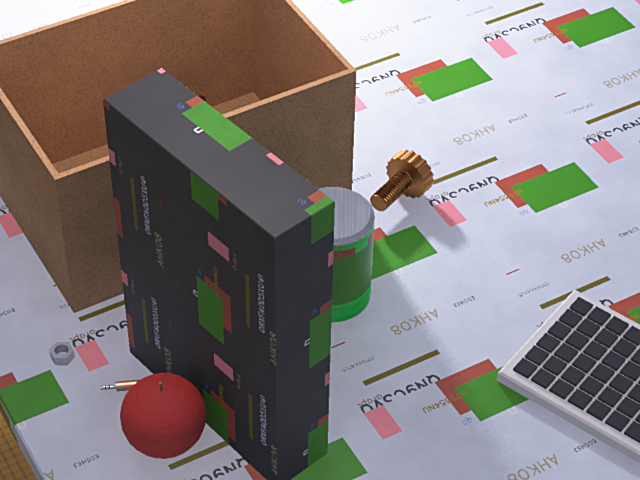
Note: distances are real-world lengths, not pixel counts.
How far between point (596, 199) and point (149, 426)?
0.538 meters

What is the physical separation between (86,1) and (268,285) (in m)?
0.745

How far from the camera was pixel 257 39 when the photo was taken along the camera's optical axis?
1.650 metres

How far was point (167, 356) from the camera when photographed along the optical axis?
1.395m

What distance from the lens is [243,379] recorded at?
1298 mm

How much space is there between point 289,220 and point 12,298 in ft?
1.461

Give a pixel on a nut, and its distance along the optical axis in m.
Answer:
[62, 348], 1.455 m

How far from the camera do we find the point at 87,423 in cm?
140.2

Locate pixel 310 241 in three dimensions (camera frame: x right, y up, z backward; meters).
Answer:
(-0.007, -0.001, -1.174)

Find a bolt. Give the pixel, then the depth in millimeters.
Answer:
[403, 179], 1579 millimeters

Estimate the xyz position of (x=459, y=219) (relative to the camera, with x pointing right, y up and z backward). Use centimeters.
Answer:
(13.8, 2.0, -158.6)

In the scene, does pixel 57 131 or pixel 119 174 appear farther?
pixel 57 131

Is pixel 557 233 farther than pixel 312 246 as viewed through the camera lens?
Yes

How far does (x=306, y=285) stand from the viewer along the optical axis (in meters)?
1.205

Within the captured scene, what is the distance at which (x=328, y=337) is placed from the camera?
1.272 m

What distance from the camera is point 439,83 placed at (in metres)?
1.732

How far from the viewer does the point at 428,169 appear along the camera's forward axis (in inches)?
62.18

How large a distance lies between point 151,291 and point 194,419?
0.372 ft

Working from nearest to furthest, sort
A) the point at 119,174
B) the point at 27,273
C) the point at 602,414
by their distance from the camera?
1. the point at 119,174
2. the point at 602,414
3. the point at 27,273
